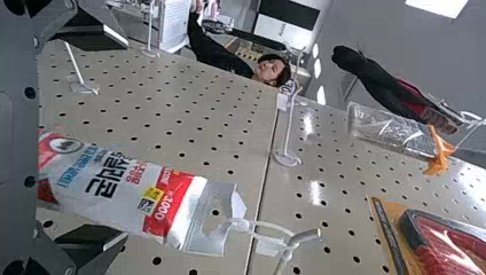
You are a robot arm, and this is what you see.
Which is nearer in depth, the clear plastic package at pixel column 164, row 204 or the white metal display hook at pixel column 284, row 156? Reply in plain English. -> Of the clear plastic package at pixel column 164, row 204 and the white metal display hook at pixel column 284, row 156, the camera is closer to the clear plastic package.
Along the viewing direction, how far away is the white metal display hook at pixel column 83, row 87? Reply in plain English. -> The distance from the camera to the white metal display hook at pixel column 83, row 87 is 13 inches.
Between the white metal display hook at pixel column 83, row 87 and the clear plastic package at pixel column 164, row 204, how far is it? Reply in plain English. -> The Euclidean distance from the clear plastic package at pixel column 164, row 204 to the white metal display hook at pixel column 83, row 87 measures 11 inches.
